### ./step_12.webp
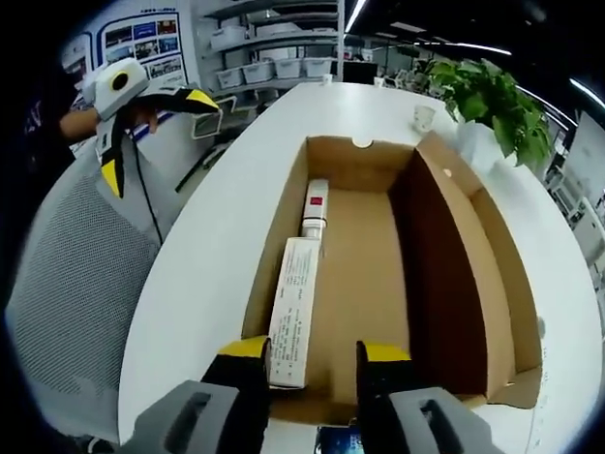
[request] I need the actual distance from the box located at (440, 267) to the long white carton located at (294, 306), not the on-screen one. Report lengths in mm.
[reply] ~134 mm
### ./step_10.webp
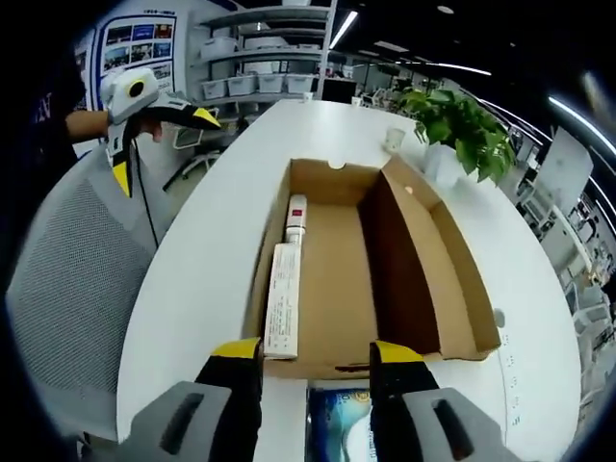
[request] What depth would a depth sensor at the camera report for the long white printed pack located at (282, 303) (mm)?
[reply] ~168 mm
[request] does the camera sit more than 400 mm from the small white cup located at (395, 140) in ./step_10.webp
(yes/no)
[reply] yes
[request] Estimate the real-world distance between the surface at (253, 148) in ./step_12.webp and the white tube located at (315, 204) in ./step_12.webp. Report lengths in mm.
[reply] ~279 mm
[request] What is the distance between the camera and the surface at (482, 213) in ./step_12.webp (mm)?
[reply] ~233 mm
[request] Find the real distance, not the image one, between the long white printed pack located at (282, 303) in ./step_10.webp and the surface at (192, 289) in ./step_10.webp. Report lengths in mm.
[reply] ~148 mm
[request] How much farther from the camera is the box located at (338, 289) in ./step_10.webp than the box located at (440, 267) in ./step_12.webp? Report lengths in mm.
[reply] 104 mm
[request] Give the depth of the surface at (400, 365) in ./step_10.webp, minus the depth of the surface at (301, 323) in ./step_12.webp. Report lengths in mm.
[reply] -48 mm
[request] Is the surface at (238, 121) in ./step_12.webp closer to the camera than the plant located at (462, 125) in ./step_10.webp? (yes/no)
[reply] no
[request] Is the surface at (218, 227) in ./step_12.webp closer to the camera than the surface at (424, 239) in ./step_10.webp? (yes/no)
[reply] no
